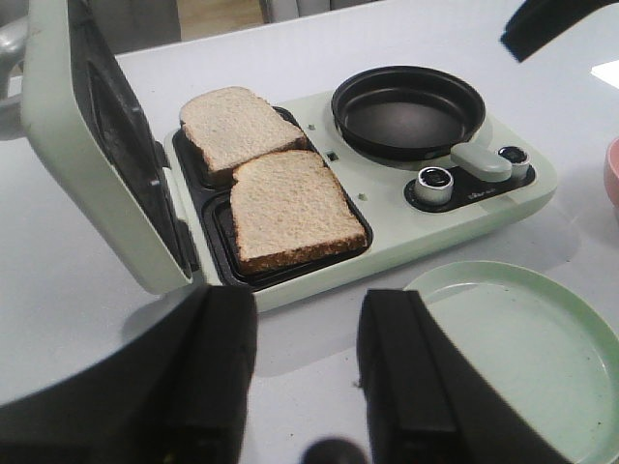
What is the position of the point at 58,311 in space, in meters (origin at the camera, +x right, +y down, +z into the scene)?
(-0.230, 0.093, 0.438)

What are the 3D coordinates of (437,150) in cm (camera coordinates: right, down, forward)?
(12.7, -6.0, 47.4)

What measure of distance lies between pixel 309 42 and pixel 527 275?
0.556 metres

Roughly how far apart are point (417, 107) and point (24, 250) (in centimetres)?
45.5

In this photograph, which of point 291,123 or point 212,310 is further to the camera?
point 291,123

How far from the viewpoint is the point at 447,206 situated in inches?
16.99

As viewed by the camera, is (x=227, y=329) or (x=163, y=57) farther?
(x=163, y=57)

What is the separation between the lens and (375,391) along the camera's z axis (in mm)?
92

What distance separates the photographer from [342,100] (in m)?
0.547

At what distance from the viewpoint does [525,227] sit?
0.492 metres

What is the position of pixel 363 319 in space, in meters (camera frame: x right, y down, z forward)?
(0.012, 0.025, 0.111)

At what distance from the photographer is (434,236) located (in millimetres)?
417

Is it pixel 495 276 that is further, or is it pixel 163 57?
pixel 163 57

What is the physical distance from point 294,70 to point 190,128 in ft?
0.941

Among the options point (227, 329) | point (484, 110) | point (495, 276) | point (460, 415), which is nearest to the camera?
point (460, 415)

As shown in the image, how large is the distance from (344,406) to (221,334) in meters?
0.303

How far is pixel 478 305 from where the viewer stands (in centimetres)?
42.1

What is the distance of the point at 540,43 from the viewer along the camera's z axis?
11.16 inches

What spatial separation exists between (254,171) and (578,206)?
1.136ft

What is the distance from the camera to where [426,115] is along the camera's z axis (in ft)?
1.791

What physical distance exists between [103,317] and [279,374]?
17.2 centimetres

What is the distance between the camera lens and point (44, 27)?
29.5cm

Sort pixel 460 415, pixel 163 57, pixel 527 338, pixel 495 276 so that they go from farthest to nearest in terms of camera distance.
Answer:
pixel 163 57
pixel 495 276
pixel 527 338
pixel 460 415
